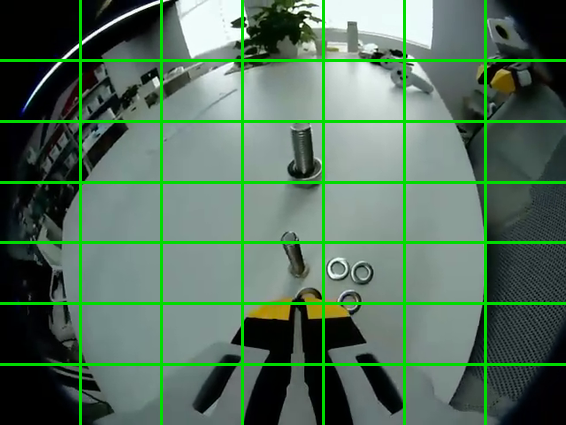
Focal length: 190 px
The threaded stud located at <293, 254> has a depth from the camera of 4.4 inches.
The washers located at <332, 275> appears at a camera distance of 5.6 inches.
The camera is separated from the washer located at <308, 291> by 5.5 inches.
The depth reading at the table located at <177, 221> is 7.7 inches.
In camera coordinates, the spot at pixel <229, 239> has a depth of 6.9 inches.
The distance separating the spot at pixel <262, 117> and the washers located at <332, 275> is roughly 11.3 inches.
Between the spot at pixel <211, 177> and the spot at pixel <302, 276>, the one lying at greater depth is the spot at pixel <211, 177>.
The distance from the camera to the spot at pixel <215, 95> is 17.7 inches.
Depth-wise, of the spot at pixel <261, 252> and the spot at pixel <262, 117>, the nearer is the spot at pixel <261, 252>.
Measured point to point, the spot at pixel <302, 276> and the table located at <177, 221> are 6.4 inches apart.
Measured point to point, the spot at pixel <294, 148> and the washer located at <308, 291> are 4.9 inches apart.
